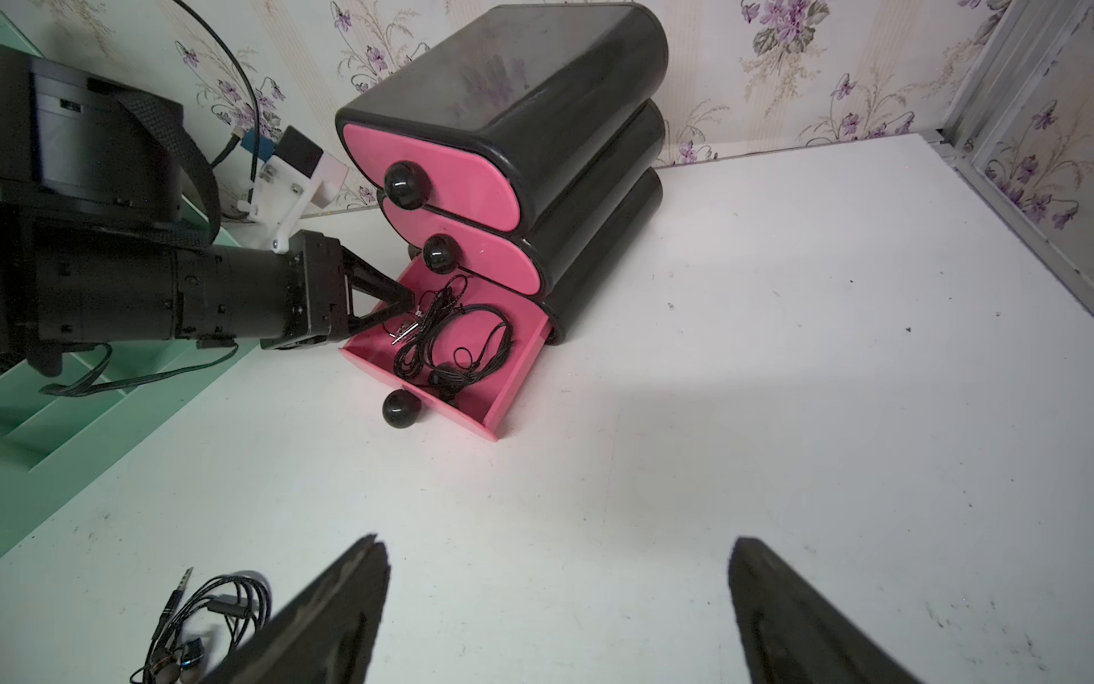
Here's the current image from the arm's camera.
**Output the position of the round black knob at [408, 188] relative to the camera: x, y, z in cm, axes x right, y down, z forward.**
-9.5, -9.4, 25.8

